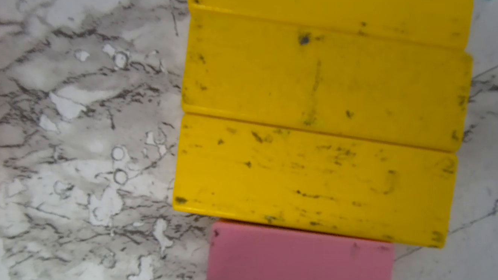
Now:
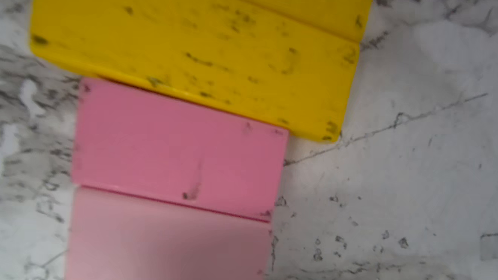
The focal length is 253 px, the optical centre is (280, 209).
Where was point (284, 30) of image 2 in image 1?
[383, 156]
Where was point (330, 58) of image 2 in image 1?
[429, 173]
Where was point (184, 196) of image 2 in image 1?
out of view
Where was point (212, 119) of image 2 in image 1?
[322, 244]
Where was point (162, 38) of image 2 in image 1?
[277, 182]
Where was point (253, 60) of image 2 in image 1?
[356, 187]
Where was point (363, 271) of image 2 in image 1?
out of view
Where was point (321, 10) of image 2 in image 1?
[416, 133]
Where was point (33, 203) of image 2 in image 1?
out of view
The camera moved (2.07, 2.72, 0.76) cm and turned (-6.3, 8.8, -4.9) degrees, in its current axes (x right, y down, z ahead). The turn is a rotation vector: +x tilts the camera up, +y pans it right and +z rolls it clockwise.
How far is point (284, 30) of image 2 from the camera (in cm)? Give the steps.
Same point in image 1: (383, 156)
Lens distortion: small, but non-square pixels can throw off triangulation
Depth by eye ≈ 7.5 cm
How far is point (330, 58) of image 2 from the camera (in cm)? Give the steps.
Same point in image 1: (429, 173)
Lens distortion: small, but non-square pixels can throw off triangulation
Depth by eye ≈ 7.8 cm
